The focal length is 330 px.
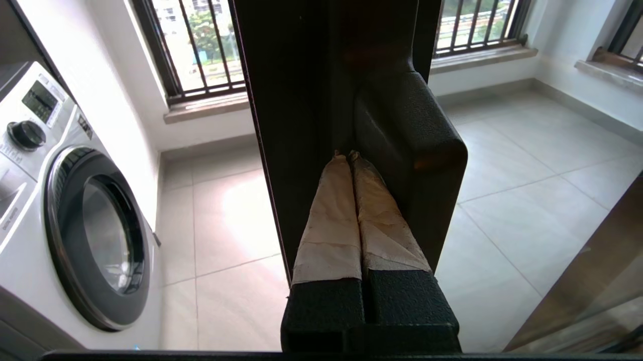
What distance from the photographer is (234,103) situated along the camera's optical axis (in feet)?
5.863

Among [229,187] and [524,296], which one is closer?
[524,296]

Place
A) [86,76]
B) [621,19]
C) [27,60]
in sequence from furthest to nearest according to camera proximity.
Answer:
[621,19], [86,76], [27,60]

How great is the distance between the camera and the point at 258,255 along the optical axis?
54.43 inches

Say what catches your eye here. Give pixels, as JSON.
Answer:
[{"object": "black handle", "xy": [412, 151]}]

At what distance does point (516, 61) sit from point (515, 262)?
5.077 feet

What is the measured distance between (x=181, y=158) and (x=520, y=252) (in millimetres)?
1771

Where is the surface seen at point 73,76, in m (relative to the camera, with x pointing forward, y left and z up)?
(1.017, 0.786, 0.350)

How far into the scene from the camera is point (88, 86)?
111.5cm

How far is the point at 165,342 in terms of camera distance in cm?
112.3

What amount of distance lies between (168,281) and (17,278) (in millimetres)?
809

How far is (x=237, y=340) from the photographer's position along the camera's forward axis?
3.697ft

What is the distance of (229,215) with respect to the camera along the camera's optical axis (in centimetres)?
155.1

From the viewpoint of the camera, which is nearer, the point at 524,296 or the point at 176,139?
the point at 524,296

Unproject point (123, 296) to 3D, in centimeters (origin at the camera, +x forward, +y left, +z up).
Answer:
(85.0, 52.3, -28.7)

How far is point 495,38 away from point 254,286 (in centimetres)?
222.9

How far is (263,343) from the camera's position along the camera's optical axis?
1.110 m

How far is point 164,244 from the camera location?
1444mm
